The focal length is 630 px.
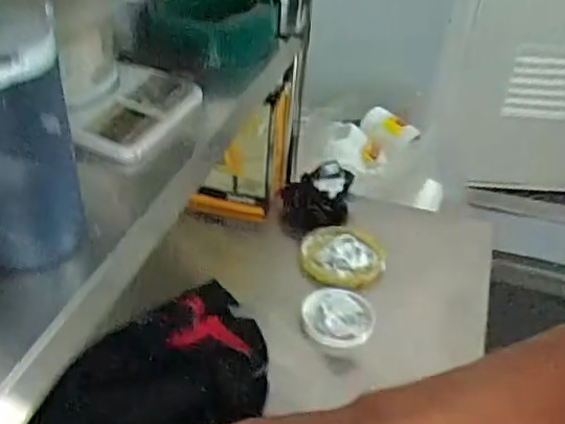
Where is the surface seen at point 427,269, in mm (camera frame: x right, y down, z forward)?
(248, 101, 1139)

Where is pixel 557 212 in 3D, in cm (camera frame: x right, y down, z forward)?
(79.4, 0.2, 196.9)

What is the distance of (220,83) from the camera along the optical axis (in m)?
0.908

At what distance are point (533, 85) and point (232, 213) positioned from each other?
1.110 m

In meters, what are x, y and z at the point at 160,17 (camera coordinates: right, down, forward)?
(-0.158, -0.251, 0.812)

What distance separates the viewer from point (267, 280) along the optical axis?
1100 mm

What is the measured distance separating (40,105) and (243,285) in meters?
0.717

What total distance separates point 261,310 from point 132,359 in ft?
1.446

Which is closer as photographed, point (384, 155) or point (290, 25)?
point (290, 25)

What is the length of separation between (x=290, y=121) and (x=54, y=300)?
60.7 centimetres

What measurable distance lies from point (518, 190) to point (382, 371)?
1.307 m

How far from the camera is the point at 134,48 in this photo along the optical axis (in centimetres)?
80.6

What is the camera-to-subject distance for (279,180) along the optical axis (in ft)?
3.501

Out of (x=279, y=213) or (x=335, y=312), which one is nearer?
(x=335, y=312)

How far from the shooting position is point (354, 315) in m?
0.846

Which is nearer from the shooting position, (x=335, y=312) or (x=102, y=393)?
(x=102, y=393)

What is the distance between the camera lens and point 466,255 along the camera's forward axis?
45.29 inches

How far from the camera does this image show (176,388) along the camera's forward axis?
0.716 m

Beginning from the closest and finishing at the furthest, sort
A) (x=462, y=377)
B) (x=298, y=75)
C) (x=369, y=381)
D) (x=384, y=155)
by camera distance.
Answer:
(x=462, y=377) < (x=369, y=381) < (x=298, y=75) < (x=384, y=155)

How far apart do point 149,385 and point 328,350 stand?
244 millimetres

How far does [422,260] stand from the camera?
113.1 centimetres

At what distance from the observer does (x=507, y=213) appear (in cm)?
195.8

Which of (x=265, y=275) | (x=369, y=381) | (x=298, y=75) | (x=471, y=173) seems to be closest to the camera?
(x=369, y=381)
